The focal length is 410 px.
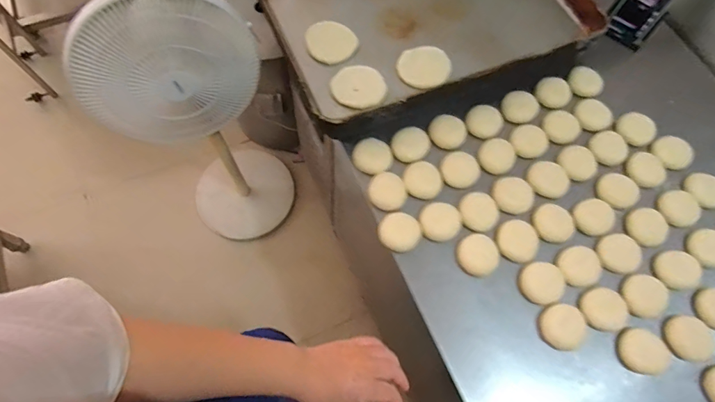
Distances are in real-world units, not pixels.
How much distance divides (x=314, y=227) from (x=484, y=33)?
818mm

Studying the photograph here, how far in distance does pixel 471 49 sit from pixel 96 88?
28.68 inches

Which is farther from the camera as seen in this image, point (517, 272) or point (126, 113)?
point (126, 113)

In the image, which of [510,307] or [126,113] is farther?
[126,113]

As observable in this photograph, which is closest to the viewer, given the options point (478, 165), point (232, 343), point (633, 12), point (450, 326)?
point (232, 343)

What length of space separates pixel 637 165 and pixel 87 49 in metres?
0.984

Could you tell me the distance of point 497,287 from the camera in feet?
2.173

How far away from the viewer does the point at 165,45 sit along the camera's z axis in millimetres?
761

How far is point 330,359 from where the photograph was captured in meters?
0.473

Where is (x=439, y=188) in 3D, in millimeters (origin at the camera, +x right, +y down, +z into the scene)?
(142, -22, 709)

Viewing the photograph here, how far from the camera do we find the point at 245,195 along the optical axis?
1.486 m

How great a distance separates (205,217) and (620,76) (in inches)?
54.67

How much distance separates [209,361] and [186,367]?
23 mm

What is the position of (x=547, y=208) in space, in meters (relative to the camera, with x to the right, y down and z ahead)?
(0.319, 0.012, 0.692)

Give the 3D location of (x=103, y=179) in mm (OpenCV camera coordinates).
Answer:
(-1089, -94, 1762)

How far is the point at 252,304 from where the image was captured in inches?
53.43

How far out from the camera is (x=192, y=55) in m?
0.787

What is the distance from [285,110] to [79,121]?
103.9 cm

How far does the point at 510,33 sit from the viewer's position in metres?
0.866

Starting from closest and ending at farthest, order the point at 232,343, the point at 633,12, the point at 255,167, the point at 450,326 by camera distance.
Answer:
1. the point at 232,343
2. the point at 450,326
3. the point at 633,12
4. the point at 255,167

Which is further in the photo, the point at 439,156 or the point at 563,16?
the point at 563,16

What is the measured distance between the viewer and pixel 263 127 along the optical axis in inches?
57.41

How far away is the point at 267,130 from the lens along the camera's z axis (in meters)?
1.466
